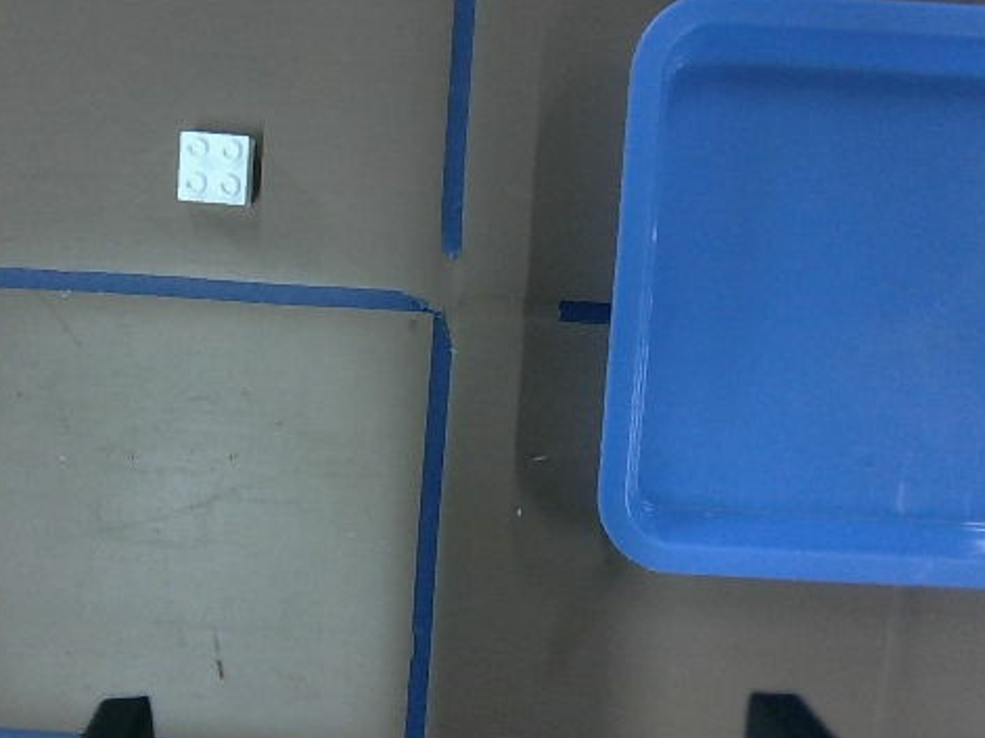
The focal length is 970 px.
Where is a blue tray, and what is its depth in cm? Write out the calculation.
Location: (827, 369)
Endpoints: (819, 577), (848, 1)
Span in pixels = sqrt((848 - 819)^2 + (577 - 1)^2) = 577 px
Actual span ≈ 23.7 cm
Depth = focal length * actual span / span in pixels = 970 * 23.7 / 577 = 39.8 cm
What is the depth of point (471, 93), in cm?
41.2
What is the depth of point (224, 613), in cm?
45.4
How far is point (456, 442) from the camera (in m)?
0.438
